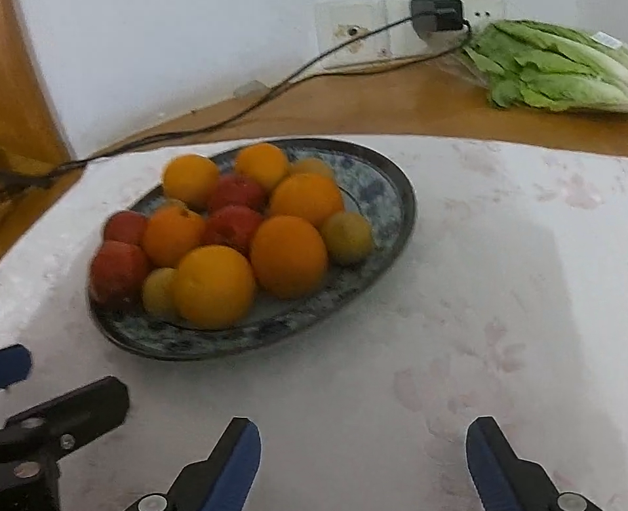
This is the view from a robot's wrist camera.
distance camera the point at 533,237
about 18.2 centimetres
How far off is the point at 621,429 from whoever took this picture?
about 10.0 centimetres
For this image, determine the depth of the point at 278,246.
about 15.9 centimetres
Which of these two is further from the camera: the point at 286,286, the point at 115,29?
the point at 115,29
